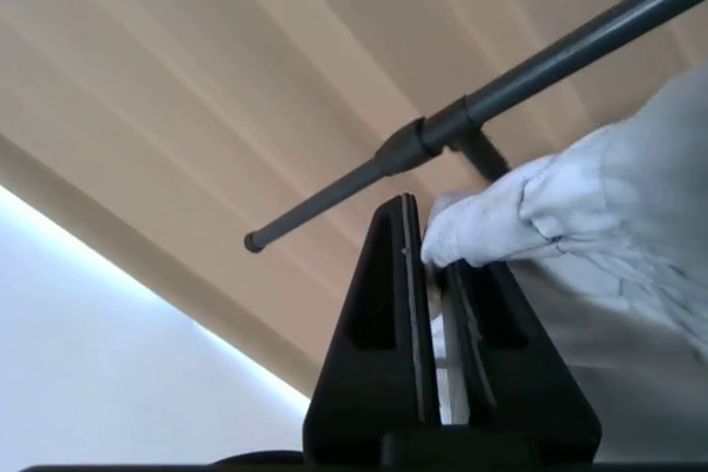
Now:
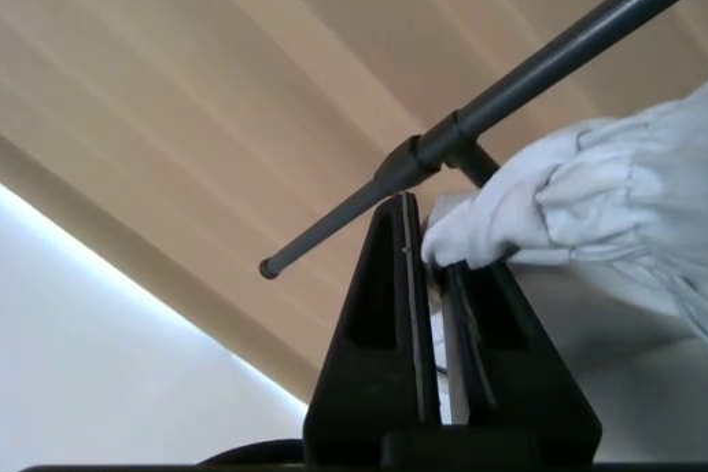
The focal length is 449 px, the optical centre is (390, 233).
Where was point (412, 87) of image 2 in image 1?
[415, 76]
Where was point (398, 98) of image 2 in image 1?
[400, 86]
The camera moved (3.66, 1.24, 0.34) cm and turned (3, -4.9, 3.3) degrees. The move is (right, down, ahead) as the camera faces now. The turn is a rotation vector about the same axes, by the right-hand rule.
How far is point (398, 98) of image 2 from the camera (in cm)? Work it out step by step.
Match in image 1: (400, 86)
Lens distortion: small
Without the rotation = (400, 86) rotated by (-3, 4.9, -3.3) degrees = (430, 110)
Shift in x = 430 - 398 = 32 px
Pixels from centre = 430 - 390 = 40 px
Depth = (focal length * move right - pixels from centre * move ahead) / shift = (449 * 3.66 - 40 * 0.34) / 32 = (1643.34 - 13.6) / 32 = 1629.74 / 32 = 50.9 cm
